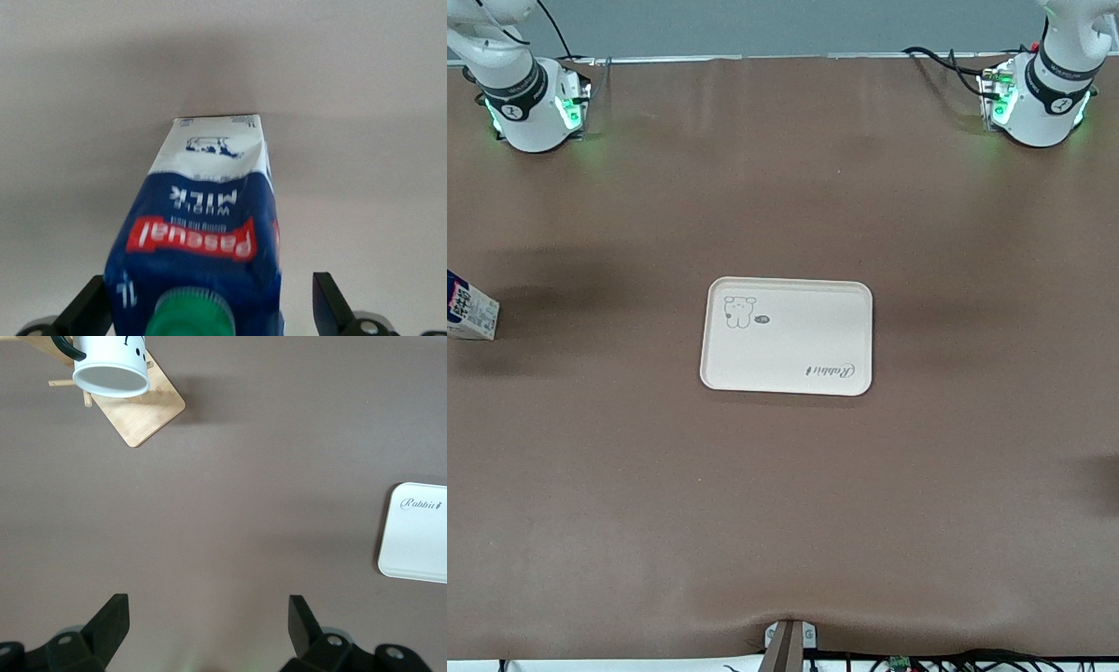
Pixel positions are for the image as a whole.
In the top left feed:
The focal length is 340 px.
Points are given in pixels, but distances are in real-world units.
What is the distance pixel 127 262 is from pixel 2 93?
23.9 centimetres

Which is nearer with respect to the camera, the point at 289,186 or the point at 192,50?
the point at 192,50

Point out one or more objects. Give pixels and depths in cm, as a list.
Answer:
- milk [201,259]: 13.5 cm

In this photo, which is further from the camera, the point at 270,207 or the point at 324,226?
the point at 324,226

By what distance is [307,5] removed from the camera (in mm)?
247

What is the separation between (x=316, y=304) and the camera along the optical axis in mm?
145

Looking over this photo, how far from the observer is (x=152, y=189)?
179mm

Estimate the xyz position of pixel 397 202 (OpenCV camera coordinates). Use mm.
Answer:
(169, 34, 322)

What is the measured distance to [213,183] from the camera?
7.39 inches

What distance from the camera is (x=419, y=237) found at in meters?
0.34

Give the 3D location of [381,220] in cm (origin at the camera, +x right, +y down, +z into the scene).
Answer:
(15.8, 5.2, 33.2)

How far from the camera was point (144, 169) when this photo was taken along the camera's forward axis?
317 mm

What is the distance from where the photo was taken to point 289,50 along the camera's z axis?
263mm

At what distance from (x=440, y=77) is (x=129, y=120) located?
26.2 cm

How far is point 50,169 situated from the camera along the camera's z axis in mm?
321

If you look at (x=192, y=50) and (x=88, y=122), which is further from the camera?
(x=88, y=122)

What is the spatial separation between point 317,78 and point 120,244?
0.20m
